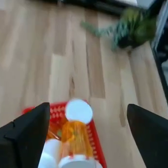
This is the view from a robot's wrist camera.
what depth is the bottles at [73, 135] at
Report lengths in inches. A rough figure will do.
approx. 8 in
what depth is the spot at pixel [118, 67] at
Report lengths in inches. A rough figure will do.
approx. 16 in
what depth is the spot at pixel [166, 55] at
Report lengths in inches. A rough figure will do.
approx. 28 in
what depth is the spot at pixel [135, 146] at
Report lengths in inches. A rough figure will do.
approx. 13 in
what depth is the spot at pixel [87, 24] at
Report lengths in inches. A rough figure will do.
approx. 17 in
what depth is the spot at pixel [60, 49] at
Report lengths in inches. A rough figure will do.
approx. 15 in
